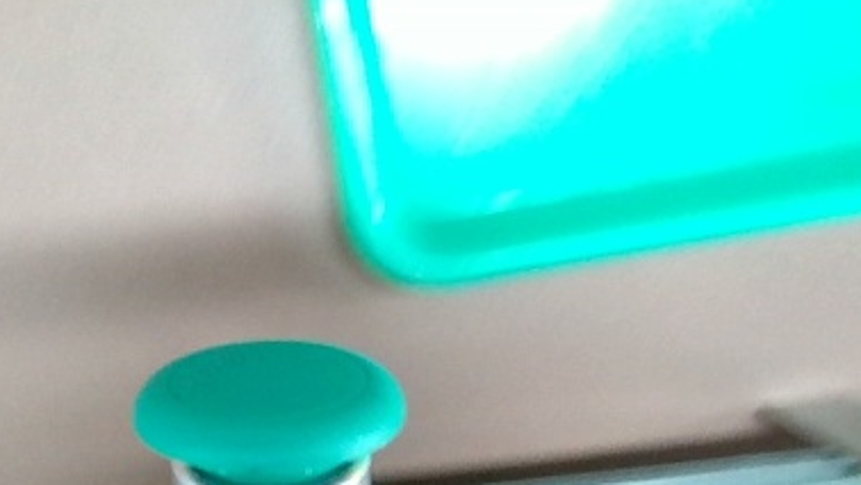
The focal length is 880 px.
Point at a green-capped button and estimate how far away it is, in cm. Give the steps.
Position in the image: (260, 415)
Endpoints: (135, 418), (404, 418)
Size in the image = 404 - 135 = 269 px
True size ≈ 4.0 cm
Distance = focal length * true size / size in the image = 880 * 4.0 / 269 = 13.1 cm
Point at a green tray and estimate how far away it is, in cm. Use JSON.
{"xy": [611, 39], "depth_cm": 28.4}
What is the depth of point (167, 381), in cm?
14.1
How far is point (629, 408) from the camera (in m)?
0.316
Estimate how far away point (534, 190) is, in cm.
29.5
